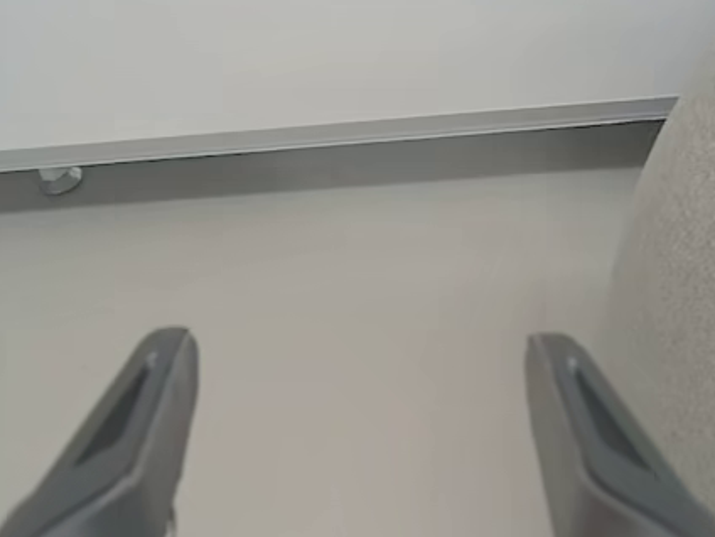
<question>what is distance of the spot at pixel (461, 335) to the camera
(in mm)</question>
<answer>579mm.</answer>
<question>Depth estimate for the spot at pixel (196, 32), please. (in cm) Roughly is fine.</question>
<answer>57cm.</answer>
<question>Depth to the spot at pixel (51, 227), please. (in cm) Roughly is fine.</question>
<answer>70cm.</answer>
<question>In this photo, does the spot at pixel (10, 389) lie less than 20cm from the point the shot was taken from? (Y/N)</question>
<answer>N.</answer>
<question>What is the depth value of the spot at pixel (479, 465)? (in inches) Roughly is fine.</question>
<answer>20in.</answer>
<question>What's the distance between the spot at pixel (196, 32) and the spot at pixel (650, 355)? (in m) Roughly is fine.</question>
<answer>0.39m.</answer>
